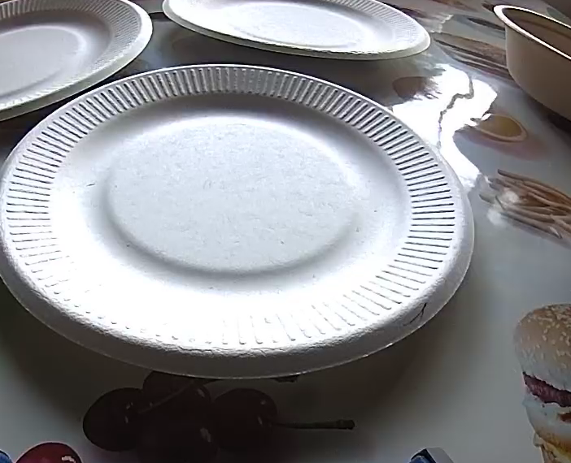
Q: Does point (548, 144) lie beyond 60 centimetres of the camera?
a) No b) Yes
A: a
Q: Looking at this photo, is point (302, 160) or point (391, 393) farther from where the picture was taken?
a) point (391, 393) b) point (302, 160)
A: b
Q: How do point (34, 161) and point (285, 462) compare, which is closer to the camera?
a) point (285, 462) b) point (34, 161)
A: a
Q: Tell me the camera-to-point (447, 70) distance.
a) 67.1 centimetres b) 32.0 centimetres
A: b
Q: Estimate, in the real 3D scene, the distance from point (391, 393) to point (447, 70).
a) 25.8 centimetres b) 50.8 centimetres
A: a
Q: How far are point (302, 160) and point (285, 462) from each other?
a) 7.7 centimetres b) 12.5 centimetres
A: b
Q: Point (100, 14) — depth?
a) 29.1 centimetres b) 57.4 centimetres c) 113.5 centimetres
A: a
